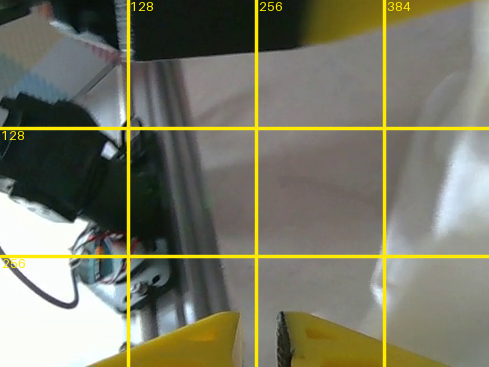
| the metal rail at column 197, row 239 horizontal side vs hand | Left. |
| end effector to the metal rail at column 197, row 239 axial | 0.230 m. |
